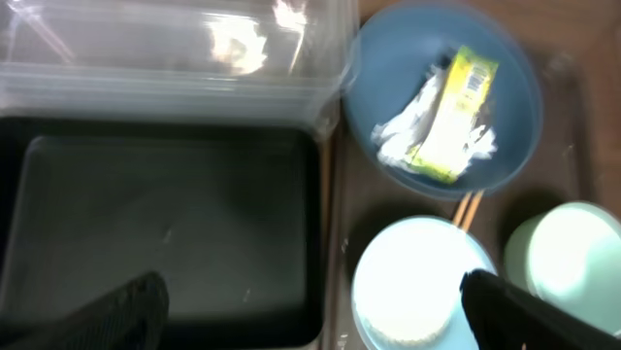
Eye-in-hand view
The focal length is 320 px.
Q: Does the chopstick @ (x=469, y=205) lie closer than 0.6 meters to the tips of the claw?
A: Yes.
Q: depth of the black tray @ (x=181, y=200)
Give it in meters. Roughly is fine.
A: 0.29 meters.
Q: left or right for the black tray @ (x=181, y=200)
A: Left.
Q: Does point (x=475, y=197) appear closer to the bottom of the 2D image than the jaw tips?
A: No.
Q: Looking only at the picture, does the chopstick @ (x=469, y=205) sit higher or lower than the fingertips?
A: Higher.
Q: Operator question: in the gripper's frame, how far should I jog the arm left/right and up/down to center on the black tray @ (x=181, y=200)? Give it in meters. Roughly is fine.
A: Left: 0.12 meters, then down: 0.08 meters.
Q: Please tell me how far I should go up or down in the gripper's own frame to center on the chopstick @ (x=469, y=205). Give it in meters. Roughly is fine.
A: Down: 0.10 meters.
